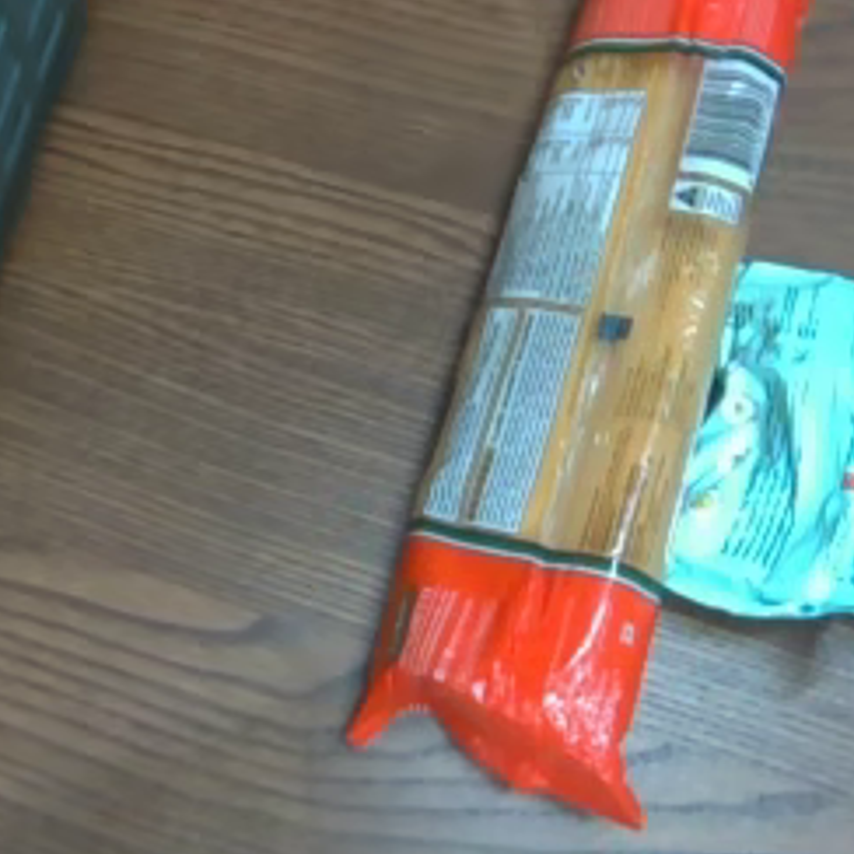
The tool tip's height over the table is 27 centimeters.
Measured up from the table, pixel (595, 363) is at 4 centimeters.
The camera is 37 centimeters above the table.
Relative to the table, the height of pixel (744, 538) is 3 centimeters.
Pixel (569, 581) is 5 centimeters above the table.
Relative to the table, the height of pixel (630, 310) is 4 centimeters.
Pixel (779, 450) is 3 centimeters above the table.
